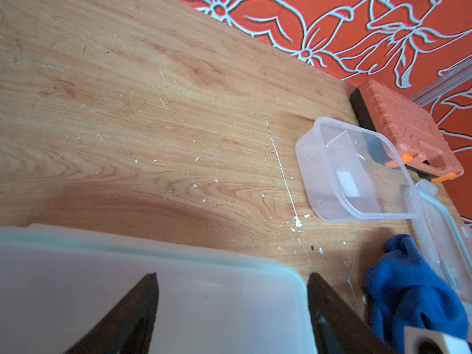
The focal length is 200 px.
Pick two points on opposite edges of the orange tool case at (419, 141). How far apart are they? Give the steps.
Actual size ≈ 31.4 cm
Opposite edges: (358, 86), (458, 176)
Apparent size = √((458 - 358)² + (176 - 86)²) = 135 px
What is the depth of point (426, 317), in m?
0.209
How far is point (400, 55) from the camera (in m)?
0.526
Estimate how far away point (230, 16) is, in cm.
40.8
